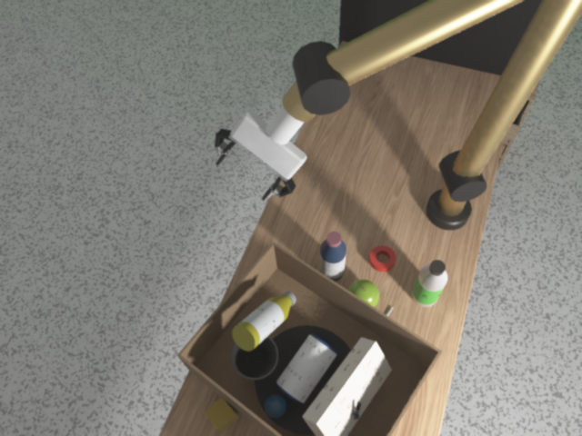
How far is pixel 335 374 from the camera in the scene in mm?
974

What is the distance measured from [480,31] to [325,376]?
3.242 ft

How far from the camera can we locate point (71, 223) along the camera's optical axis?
2.35m

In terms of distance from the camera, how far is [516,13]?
131.8 cm

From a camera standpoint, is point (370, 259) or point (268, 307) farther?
point (370, 259)

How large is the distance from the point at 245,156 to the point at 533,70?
69.72 inches

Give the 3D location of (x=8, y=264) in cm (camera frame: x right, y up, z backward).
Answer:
(-121.9, -20.2, -225.8)

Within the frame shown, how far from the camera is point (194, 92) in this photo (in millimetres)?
2733

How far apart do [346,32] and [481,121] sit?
0.71m

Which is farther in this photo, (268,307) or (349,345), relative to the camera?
(349,345)

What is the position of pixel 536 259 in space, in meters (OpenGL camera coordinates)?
(1.015, -0.171, -2.167)

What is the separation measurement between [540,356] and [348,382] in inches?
52.40

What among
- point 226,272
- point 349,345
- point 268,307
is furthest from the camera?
point 226,272

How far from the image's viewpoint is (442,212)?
1225mm

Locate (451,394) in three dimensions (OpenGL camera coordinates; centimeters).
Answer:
(58.5, -64.5, -190.7)

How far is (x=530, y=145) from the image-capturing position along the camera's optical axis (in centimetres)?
246.5

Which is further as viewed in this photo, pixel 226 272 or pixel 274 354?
pixel 226 272

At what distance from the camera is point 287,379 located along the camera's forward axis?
39.44 inches

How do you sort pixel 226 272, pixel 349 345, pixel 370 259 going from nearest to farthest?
pixel 349 345 < pixel 370 259 < pixel 226 272

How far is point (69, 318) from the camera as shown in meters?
2.12

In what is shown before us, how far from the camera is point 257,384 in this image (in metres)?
1.05

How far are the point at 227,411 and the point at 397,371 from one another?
353mm

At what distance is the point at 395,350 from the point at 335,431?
9.52 inches
